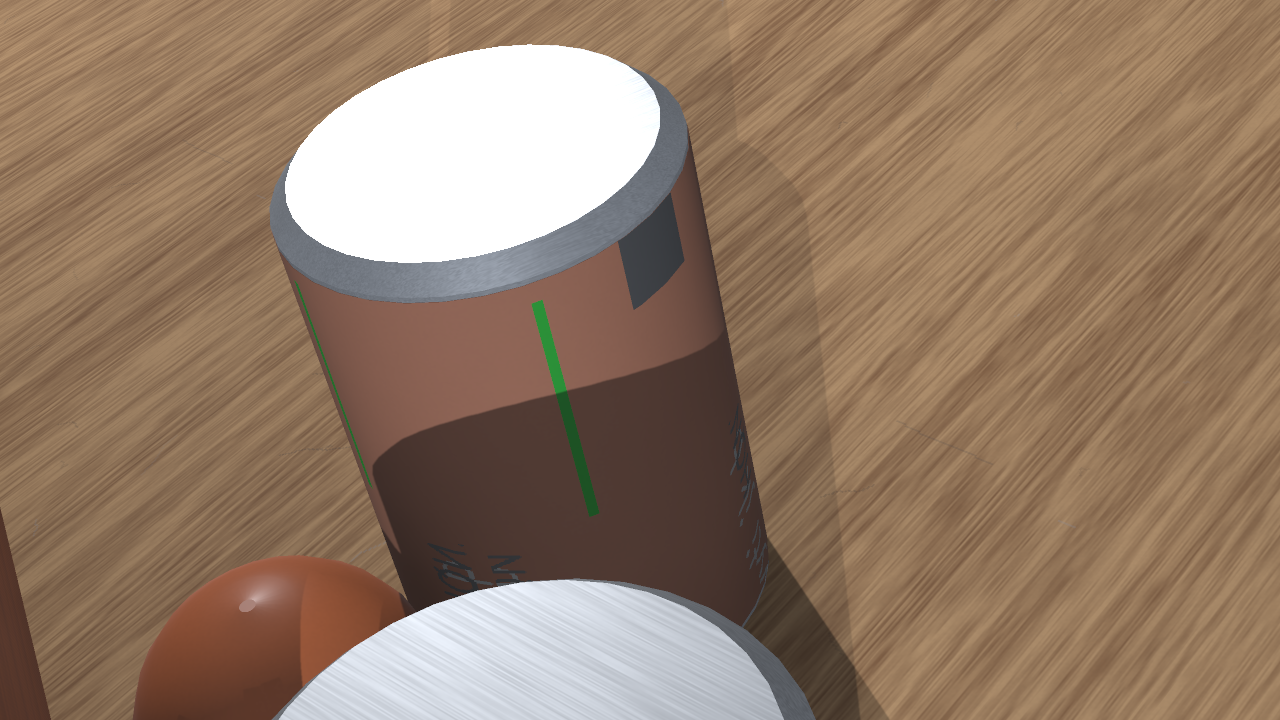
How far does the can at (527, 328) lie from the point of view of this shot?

The photo places the can at (527, 328) at a depth of 0.309 meters.

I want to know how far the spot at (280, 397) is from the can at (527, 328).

The vector from the spot at (280, 397) to the can at (527, 328) has a length of 0.173 meters.

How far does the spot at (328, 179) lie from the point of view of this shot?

The camera is separated from the spot at (328, 179) by 0.330 meters.

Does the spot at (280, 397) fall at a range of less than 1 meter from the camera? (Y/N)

Y.

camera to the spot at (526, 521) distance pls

The distance between the camera and the spot at (526, 521) comes out to 0.335 meters.

